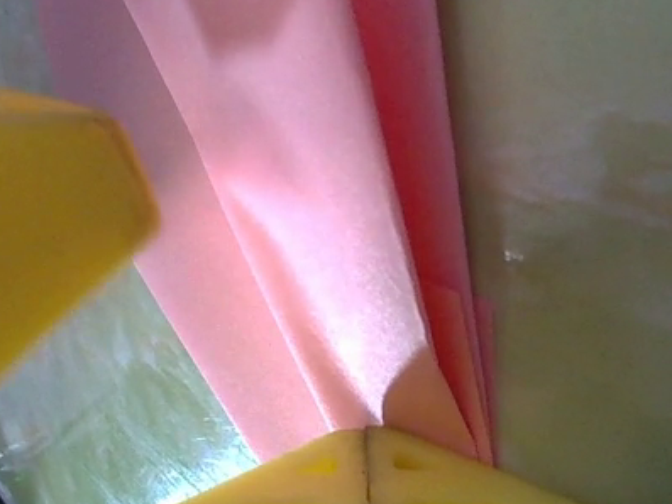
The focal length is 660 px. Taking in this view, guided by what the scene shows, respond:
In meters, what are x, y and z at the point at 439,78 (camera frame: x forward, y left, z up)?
(0.063, -0.010, 0.017)

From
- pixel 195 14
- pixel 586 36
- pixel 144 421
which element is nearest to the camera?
pixel 586 36

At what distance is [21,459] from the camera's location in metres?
0.308

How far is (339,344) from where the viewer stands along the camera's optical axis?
0.089 m

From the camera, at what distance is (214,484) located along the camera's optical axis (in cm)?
14.7

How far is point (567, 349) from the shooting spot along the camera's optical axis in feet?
0.215

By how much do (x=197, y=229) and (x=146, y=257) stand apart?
26 mm

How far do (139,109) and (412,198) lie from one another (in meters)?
0.058

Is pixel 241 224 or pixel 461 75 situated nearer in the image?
pixel 461 75

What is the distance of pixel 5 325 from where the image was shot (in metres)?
0.063

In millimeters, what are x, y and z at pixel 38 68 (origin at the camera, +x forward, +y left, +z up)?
(138, 63, 39)

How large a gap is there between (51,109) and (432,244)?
44 millimetres

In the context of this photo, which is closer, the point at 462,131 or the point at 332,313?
the point at 462,131

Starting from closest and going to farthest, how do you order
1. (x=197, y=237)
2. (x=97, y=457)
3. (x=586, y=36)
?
(x=586, y=36) < (x=197, y=237) < (x=97, y=457)

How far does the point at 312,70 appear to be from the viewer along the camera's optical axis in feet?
0.235

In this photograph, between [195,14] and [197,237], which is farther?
[197,237]

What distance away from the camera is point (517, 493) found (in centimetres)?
7.2

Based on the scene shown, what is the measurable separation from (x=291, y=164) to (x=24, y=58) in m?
0.092

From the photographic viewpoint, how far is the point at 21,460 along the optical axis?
31.3 cm

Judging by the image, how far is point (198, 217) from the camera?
107 millimetres

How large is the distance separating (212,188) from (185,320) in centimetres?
3.7

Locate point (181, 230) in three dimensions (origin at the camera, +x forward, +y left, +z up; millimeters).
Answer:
(113, 26, 4)

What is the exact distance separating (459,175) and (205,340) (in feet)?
0.233
